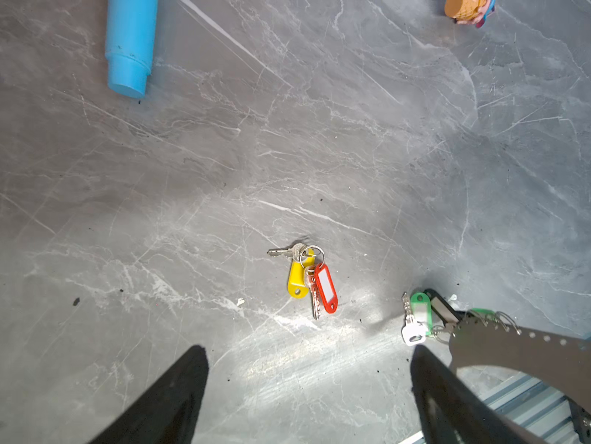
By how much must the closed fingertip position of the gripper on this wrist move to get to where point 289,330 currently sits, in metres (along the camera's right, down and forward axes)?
(-0.010, 0.051, 0.155)

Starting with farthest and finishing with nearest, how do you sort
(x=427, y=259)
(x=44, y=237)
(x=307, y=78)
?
(x=427, y=259) → (x=307, y=78) → (x=44, y=237)

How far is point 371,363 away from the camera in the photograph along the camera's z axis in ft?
0.879

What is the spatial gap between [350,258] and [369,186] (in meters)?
0.076

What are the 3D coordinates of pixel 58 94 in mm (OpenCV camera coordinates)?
(-193, -98, 213)

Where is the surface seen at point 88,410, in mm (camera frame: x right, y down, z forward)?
(-168, 143, 215)

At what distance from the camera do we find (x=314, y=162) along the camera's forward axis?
25.7 centimetres

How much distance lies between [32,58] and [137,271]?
180mm

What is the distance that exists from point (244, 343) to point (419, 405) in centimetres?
18.2

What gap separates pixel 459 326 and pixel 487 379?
16.6 cm

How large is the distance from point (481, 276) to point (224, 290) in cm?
30.8

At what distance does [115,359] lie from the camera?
0.219 m

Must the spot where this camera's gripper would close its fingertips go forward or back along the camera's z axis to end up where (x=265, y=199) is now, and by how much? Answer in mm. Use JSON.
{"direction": "forward", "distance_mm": 151}

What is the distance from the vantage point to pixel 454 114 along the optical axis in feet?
0.971

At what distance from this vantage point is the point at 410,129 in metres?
0.282

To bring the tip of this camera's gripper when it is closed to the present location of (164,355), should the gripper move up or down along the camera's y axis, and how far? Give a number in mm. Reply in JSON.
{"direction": "down", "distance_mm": 59}

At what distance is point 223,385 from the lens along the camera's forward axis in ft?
0.776

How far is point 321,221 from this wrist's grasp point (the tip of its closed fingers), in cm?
17.2

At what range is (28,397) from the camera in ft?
0.680

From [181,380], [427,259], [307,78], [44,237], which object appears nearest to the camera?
[181,380]

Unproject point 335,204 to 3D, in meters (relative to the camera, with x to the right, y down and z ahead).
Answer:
(0.044, -0.018, 0.262)

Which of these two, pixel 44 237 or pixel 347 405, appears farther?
pixel 347 405

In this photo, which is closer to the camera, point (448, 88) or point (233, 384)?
point (233, 384)

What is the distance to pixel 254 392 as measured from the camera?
0.795 ft

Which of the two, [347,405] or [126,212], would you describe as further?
[347,405]

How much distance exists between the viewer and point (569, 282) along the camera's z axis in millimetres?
334

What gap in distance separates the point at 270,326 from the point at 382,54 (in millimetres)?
302
